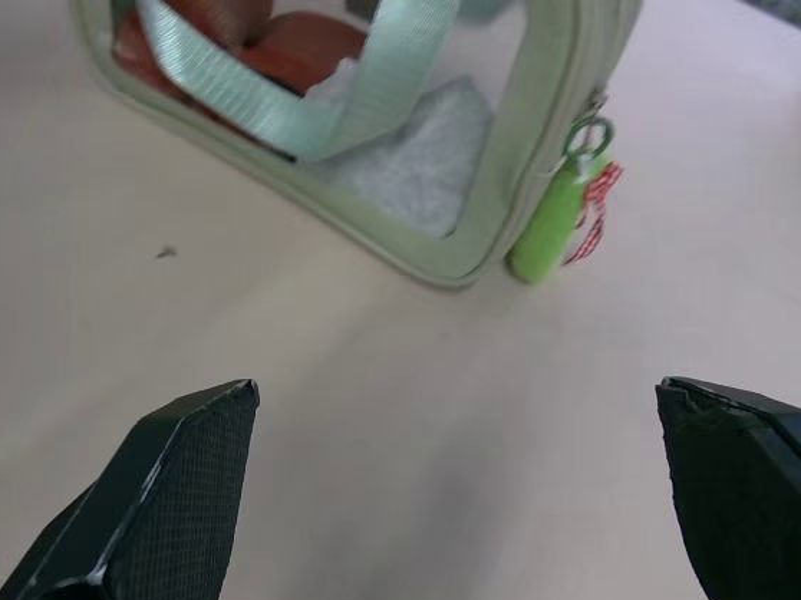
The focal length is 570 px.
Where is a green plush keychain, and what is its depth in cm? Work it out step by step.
Pixel: (561, 236)
Endpoints: (537, 281), (614, 128)
Apparent span = sqrt((614 - 537)^2 + (281 - 128)^2) = 171 px
Physical span: about 7.4 cm
Distance = focal length * physical span / apparent span = 570 * 7.4 / 171 = 24.7 cm
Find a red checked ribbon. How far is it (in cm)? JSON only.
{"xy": [597, 190], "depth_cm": 25.6}
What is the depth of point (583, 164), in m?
0.240
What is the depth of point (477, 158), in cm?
24.5
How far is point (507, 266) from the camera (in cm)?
27.6
